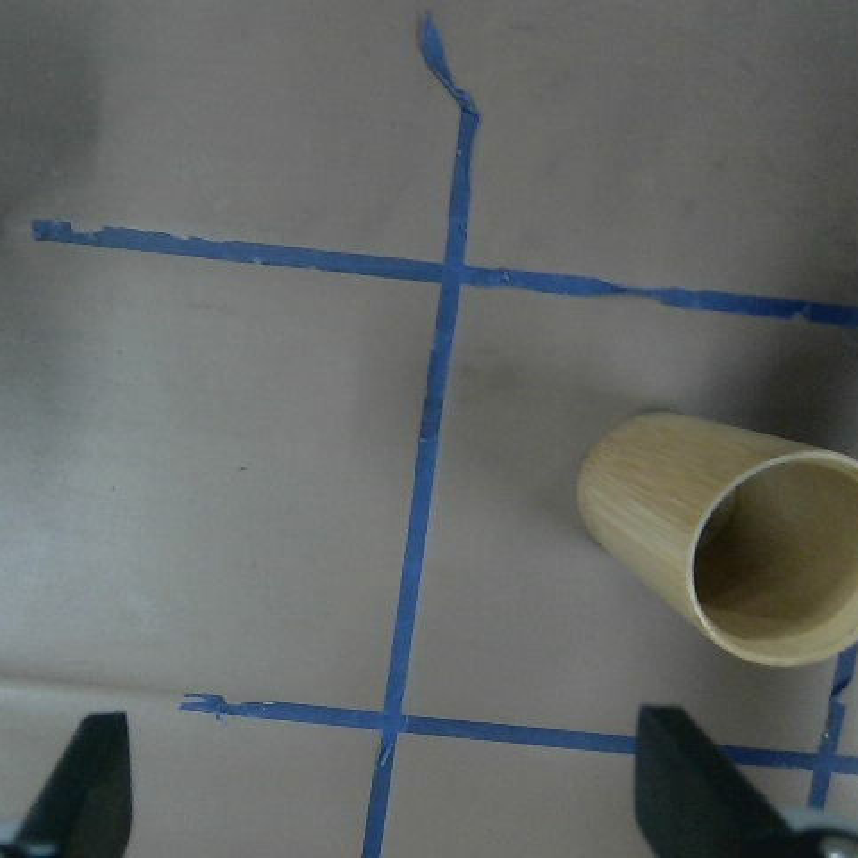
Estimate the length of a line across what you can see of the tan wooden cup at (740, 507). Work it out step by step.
Physical span ≈ 8.2 cm
Edges: (708, 638), (759, 433)
Span in pixels = √((759 - 708)² + (638 - 433)²) = 211 px
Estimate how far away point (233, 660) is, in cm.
44.0
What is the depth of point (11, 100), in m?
0.401
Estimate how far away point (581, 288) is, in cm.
41.2
